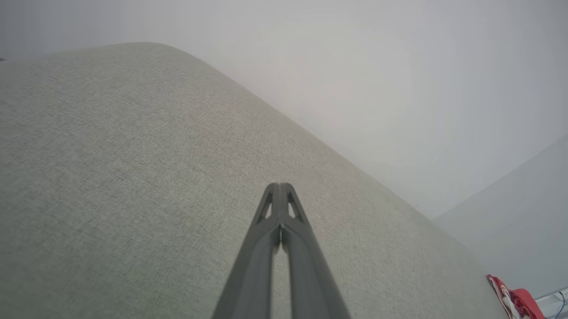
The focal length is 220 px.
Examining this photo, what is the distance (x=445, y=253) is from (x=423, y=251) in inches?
3.57

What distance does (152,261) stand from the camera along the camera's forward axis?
161 millimetres

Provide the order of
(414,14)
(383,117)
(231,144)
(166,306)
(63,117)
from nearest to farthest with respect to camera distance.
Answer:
1. (166,306)
2. (63,117)
3. (231,144)
4. (414,14)
5. (383,117)

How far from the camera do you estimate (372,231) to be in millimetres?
316

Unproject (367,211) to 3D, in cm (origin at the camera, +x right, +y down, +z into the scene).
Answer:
(13.6, 9.3, 34.6)

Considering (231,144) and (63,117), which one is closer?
(63,117)

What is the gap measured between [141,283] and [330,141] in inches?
23.10

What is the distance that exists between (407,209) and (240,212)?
38.1 cm

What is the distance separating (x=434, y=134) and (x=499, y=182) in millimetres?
309

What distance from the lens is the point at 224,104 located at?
13.72 inches

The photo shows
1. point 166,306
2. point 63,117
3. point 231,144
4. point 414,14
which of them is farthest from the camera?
point 414,14

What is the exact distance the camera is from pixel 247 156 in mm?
285

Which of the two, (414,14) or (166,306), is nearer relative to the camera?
(166,306)

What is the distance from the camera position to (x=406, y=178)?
0.713 metres

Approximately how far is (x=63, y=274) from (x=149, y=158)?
10.7cm

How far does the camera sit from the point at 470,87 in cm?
53.4

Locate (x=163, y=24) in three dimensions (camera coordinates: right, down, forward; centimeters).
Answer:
(-30.5, -33.4, 54.7)

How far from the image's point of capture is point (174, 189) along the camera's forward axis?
0.202 metres

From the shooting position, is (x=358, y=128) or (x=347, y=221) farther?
(x=358, y=128)

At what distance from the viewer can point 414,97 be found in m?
0.571

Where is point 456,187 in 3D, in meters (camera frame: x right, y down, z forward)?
(0.581, 0.113, 0.708)

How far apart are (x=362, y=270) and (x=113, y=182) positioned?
0.271 metres

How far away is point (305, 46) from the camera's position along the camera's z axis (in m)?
0.535
